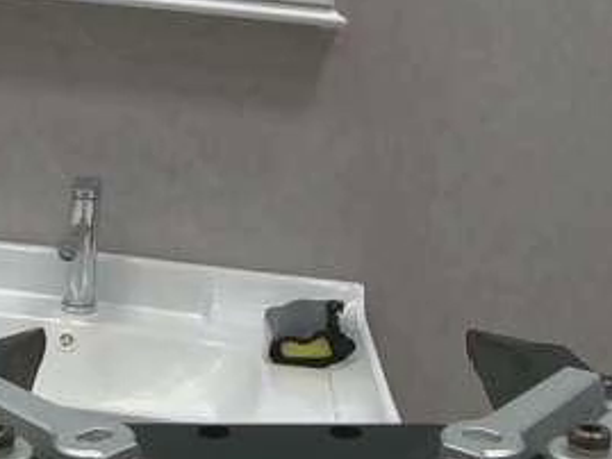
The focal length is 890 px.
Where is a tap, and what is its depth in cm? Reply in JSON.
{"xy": [80, 244], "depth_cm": 121.3}
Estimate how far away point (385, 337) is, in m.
1.293
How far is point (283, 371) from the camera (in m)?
1.096
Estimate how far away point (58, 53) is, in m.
1.292
